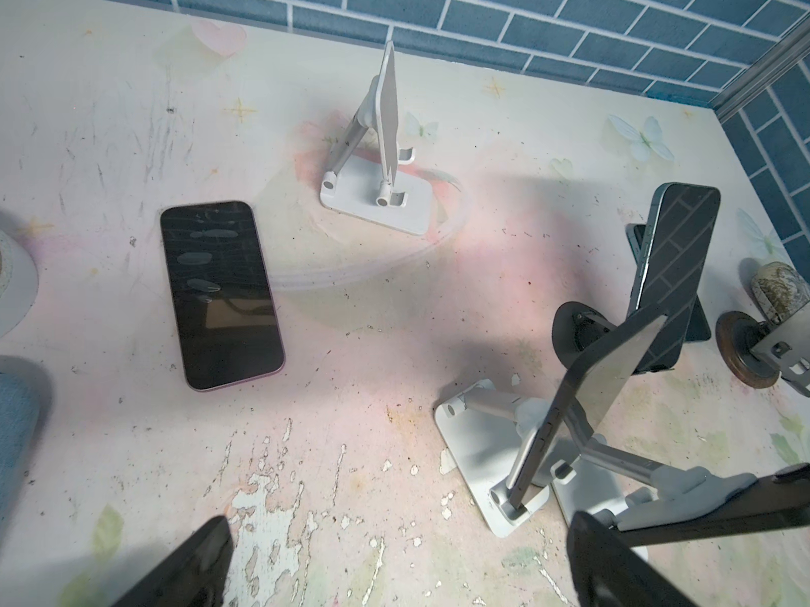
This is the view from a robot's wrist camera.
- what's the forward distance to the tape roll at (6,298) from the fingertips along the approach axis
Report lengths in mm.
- 154 mm
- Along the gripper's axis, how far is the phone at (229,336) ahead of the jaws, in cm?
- 17.9 cm
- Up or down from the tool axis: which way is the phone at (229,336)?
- down
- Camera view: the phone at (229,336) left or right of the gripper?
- left
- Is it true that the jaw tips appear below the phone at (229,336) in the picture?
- yes
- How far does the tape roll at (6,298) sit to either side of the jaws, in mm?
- left 256 mm
